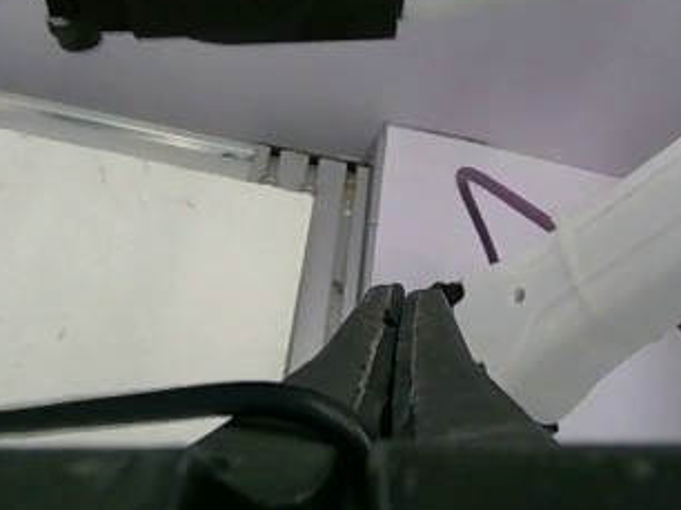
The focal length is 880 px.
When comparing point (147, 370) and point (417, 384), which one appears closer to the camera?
point (417, 384)

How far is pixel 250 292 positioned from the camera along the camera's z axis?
1.872ft

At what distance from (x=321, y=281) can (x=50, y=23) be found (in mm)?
427

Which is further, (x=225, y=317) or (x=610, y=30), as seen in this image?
(x=610, y=30)

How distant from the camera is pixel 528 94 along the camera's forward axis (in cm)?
64.6

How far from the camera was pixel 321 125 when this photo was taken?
0.678 m

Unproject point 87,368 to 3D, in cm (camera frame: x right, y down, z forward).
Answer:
(-14.2, 6.4, 51.6)

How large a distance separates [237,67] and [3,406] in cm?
27.9

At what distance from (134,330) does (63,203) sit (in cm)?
10.7

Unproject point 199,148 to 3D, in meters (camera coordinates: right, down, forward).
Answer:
(-0.103, -0.080, 0.659)

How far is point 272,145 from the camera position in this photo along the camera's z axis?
68.2cm

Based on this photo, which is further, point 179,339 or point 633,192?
point 179,339

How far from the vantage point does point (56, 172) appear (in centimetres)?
59.8

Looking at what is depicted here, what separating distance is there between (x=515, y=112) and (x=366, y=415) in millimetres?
601

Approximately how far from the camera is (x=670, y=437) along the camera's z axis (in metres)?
0.565

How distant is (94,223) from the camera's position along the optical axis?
1.901ft

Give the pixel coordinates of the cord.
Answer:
[12,417]

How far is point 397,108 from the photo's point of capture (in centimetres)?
66.7
